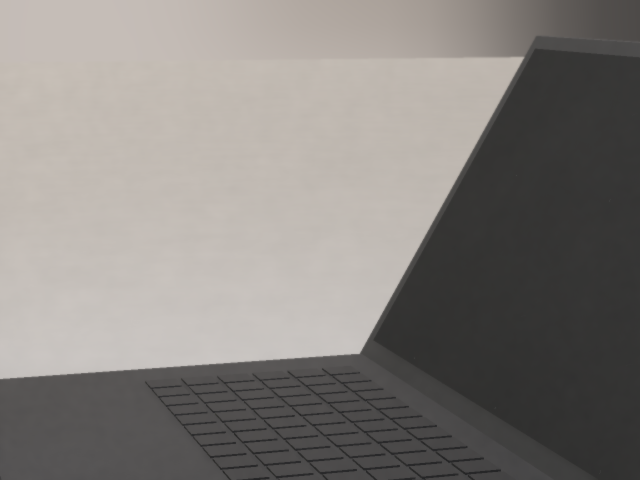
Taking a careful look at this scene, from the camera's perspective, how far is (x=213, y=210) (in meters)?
1.64

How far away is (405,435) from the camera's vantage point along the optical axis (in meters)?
0.77

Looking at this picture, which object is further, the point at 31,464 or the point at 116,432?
the point at 116,432

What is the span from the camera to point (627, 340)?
70.4 cm

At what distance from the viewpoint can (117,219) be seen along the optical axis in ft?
5.17

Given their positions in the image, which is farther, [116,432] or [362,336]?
[362,336]

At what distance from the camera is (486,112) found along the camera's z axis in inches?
112.49

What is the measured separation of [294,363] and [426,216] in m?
0.68

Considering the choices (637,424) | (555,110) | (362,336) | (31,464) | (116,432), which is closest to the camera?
(637,424)

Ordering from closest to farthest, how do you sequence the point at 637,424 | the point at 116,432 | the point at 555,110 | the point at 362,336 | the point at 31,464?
the point at 637,424
the point at 31,464
the point at 116,432
the point at 555,110
the point at 362,336

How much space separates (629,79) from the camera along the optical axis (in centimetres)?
82.0

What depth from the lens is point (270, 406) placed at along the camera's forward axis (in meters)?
0.82

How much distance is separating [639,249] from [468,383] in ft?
0.40

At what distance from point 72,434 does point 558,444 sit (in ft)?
0.73

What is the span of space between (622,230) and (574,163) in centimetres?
8.2

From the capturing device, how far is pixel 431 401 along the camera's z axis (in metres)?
0.83

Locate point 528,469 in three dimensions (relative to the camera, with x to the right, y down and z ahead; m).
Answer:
(0.087, 0.096, 0.716)

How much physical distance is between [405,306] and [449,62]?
12.481ft

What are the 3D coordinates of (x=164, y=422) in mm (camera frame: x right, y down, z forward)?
(-73, 85, 796)

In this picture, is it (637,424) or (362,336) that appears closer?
(637,424)

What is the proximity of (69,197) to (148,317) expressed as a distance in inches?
25.79

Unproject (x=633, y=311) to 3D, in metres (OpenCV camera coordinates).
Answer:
(0.131, 0.030, 0.711)

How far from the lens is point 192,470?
71.7 centimetres
